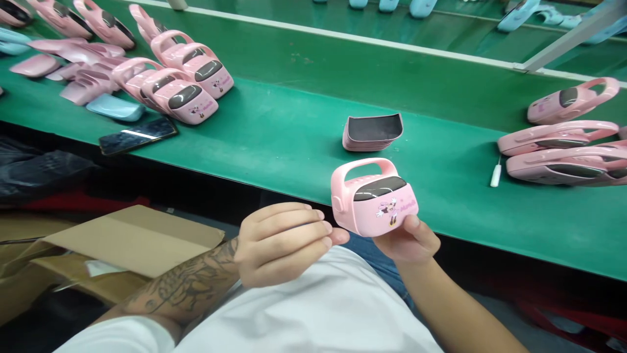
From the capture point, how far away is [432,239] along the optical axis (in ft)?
0.604

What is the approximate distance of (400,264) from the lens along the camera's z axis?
22.6 cm

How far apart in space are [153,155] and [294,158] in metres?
0.336

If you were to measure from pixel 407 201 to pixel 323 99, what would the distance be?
1.376 feet

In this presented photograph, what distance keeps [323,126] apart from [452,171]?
0.342 m

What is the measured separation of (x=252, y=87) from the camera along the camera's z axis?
1.476 feet

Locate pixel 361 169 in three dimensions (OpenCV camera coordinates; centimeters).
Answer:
(10.4, -2.1, 33.2)

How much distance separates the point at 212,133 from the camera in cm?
38.9

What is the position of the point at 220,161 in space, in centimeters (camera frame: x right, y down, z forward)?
(-21.7, -4.8, 36.1)

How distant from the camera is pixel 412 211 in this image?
193 mm

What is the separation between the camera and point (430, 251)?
0.620ft

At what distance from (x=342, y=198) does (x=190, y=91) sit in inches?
17.46

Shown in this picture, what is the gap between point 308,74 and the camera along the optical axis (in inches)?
18.69

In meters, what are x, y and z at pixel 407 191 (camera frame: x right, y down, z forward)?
(0.119, 0.024, 0.194)

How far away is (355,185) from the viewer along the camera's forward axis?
188mm

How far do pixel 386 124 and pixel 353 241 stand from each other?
0.393 metres

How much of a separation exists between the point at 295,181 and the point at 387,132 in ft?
0.770

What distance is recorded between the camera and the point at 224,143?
1.240ft
